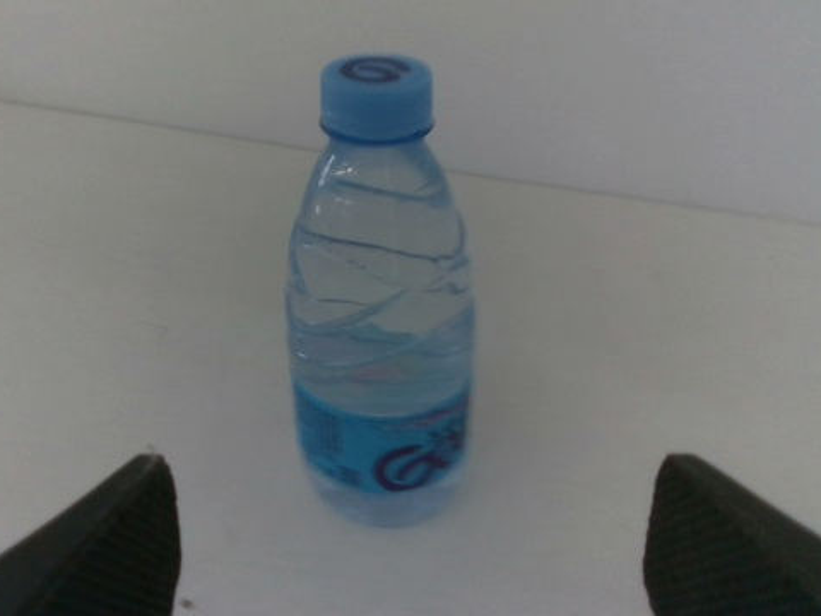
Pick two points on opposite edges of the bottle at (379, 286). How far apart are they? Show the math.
Actual span ≈ 16.1 cm
Edges: (379, 57), (379, 524)
Span in the image = 524 - 57 = 467 px
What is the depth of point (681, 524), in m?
0.11
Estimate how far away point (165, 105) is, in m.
0.57
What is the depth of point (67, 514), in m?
0.10
